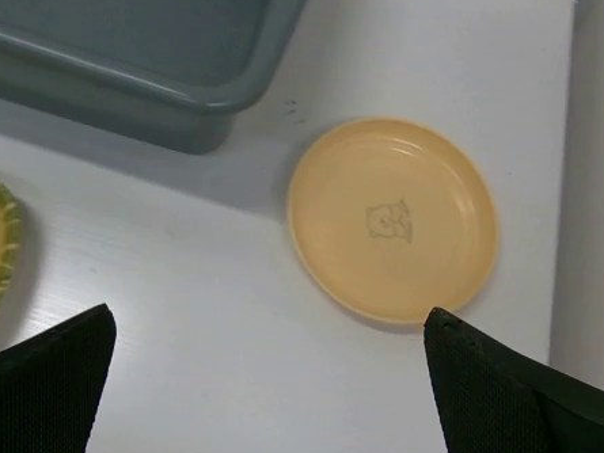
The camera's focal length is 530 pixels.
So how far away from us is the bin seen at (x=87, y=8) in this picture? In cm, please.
52.1 centimetres

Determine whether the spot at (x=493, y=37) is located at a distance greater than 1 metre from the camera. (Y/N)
N

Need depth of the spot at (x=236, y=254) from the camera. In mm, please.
471 millimetres

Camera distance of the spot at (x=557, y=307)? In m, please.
0.518 metres

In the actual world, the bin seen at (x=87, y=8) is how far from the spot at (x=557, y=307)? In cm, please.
54.2 centimetres

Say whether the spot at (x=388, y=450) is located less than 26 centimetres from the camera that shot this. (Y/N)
N

